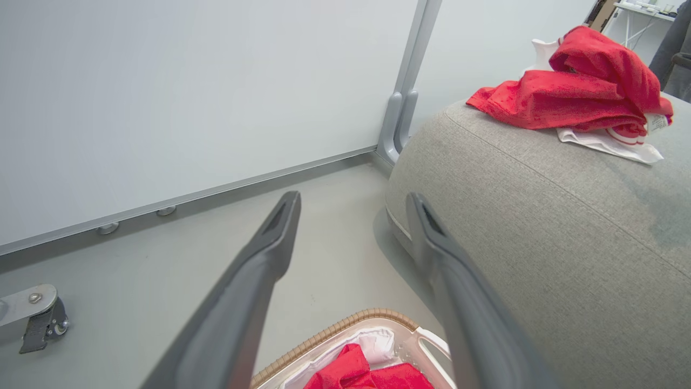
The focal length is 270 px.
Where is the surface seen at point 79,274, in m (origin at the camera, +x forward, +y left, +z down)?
(0.443, 0.477, 0.161)

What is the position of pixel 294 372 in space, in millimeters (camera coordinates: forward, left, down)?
(299, 60, 219)

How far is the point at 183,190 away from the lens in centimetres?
52.0

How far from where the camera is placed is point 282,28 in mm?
439

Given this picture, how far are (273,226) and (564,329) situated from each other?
0.386 metres

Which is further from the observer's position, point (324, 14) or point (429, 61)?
point (429, 61)

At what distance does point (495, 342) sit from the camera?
0.054 m

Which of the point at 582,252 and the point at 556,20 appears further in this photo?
the point at 556,20

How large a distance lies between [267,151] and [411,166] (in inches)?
12.37

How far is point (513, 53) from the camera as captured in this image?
2.913 feet

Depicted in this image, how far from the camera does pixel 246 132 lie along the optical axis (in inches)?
20.56

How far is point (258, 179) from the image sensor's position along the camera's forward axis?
613 mm

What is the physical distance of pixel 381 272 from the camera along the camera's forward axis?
0.554 m

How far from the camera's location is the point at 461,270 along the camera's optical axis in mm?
72

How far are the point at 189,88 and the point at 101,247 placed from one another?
0.363 metres

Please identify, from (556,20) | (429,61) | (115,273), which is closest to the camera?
(115,273)

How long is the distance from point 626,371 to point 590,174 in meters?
0.216

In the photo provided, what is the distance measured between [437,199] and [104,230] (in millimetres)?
646

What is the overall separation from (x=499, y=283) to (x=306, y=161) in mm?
479

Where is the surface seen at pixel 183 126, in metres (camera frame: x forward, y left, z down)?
(0.446, 0.278, -0.100)

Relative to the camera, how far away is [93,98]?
0.350m

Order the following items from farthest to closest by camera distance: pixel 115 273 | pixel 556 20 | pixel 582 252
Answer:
pixel 556 20 > pixel 115 273 > pixel 582 252

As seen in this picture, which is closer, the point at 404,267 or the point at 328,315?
the point at 328,315
